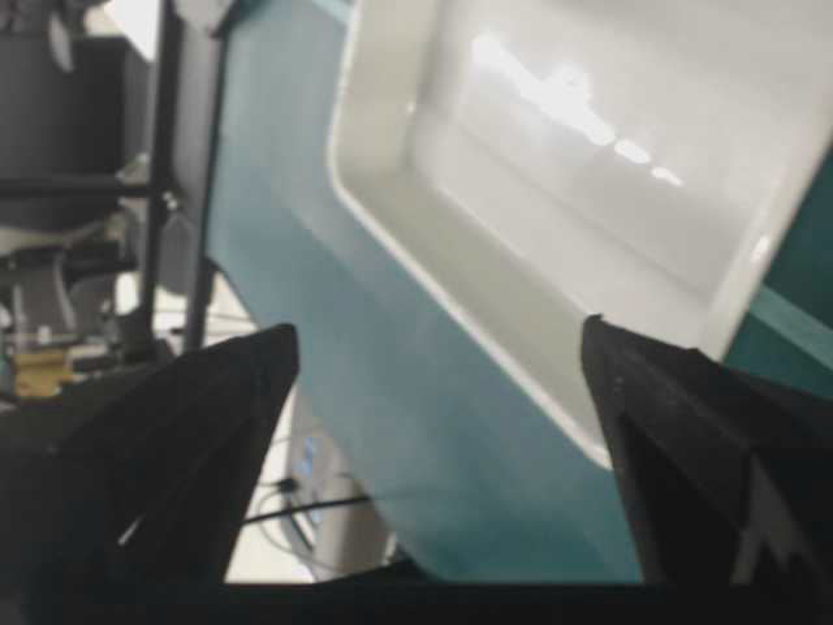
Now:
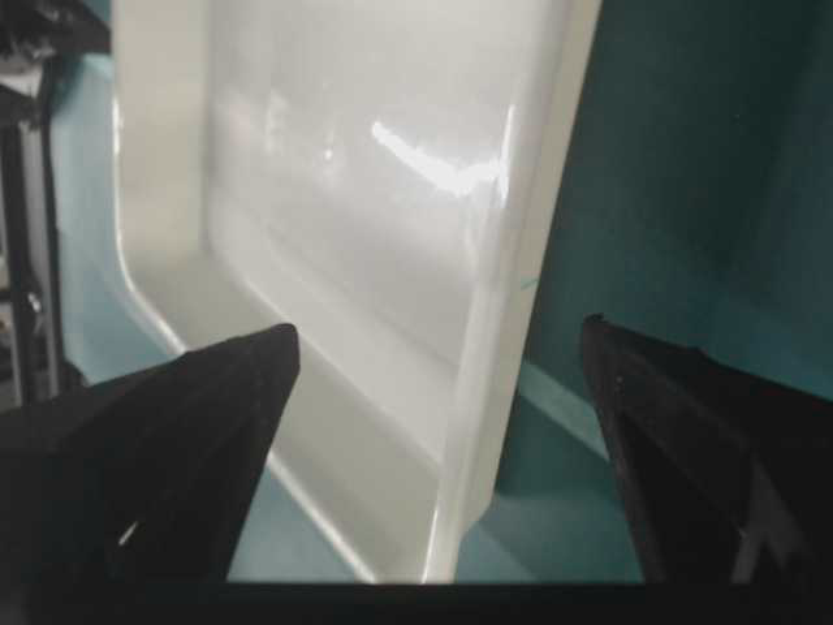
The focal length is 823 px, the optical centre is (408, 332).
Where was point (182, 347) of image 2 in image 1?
[395, 247]
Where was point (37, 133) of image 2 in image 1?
[217, 40]
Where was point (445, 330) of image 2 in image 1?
[677, 254]
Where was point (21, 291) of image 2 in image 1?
[158, 188]
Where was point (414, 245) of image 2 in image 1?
[656, 177]
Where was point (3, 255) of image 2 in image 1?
[146, 152]
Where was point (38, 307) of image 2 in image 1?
[174, 205]
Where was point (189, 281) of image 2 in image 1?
[393, 191]
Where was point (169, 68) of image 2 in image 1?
out of view
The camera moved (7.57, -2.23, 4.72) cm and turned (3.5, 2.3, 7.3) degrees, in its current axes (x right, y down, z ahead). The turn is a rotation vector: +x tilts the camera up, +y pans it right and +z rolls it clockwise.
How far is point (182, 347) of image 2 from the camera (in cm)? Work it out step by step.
In image 1: (395, 247)
Lens distortion: small
Without the rotation = (395, 247) rotated by (-3.5, -2.3, -7.3) degrees = (355, 302)
Disparity in x = 355 − 182 = 173 px
Pixels from centre = 355 − 408 = -53 px
Depth = (focal length × move right − pixels from centre × move ahead) / disparity = (823 × 7.57 − (-53) × 4.72) / 173 = (6230.11 − (-250.16)) / 173 = 6480.27 / 173 = 37.5 cm
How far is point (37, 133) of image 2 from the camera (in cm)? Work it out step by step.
In image 1: (217, 40)
Lens distortion: small
Without the rotation = (217, 40) rotated by (-3.5, -2.3, -7.3) degrees = (154, 121)
Disparity in x = 154 − 37 = 117 px
Pixels from centre = 154 − 408 = -254 px
Depth = (focal length × move right − pixels from centre × move ahead) / disparity = (823 × 7.57 − (-254) × 4.72) / 117 = (6230.11 − (-1198.88)) / 117 = 7428.99 / 117 = 63.5 cm
